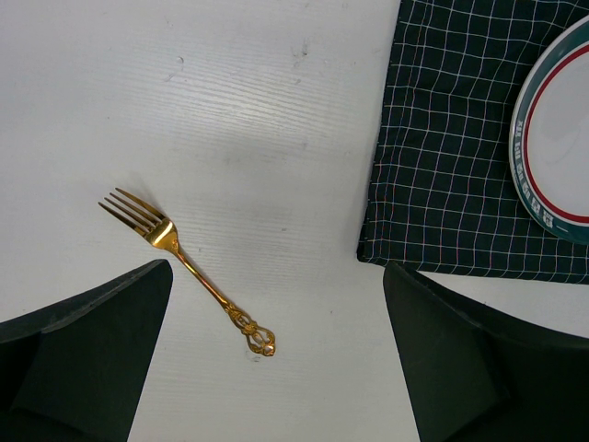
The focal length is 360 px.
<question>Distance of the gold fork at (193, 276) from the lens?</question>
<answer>31.8 cm</answer>
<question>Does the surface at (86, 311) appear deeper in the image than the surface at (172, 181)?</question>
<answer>No</answer>
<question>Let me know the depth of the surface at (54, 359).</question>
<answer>7.6 cm</answer>
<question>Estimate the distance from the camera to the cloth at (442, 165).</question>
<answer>30.9 cm</answer>
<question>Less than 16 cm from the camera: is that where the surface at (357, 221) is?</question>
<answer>No</answer>
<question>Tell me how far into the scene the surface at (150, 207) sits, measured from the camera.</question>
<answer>29.8 cm</answer>
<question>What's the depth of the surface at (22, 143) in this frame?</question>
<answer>27.9 cm</answer>
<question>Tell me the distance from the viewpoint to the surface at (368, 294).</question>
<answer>33.7 cm</answer>
